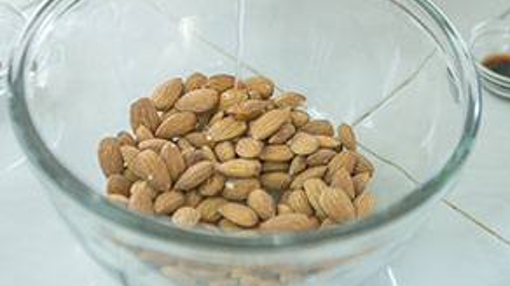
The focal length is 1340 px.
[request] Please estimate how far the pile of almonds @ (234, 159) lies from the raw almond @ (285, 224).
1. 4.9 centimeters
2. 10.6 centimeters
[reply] 1
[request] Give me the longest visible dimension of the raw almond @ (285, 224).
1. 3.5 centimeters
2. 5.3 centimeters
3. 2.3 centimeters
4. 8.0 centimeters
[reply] 3
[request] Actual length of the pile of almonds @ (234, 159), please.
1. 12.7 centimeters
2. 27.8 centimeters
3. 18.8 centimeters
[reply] 1
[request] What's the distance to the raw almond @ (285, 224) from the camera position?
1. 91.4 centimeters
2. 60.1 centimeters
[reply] 2
